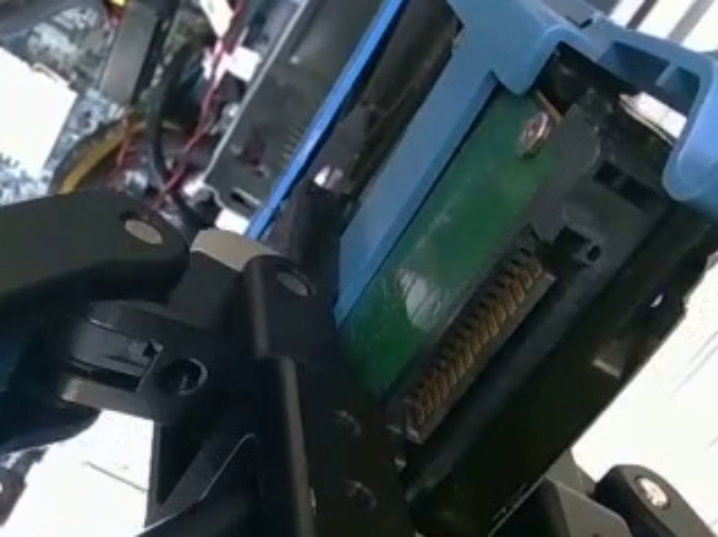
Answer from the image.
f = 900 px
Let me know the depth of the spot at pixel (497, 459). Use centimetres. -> around 10.3 cm
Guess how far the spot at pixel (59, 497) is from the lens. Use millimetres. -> around 304 mm
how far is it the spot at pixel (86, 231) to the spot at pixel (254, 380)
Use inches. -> around 1.1 in
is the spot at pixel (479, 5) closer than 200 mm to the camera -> yes
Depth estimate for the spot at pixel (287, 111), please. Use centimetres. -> around 25.8 cm
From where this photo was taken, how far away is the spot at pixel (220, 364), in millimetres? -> around 108 mm
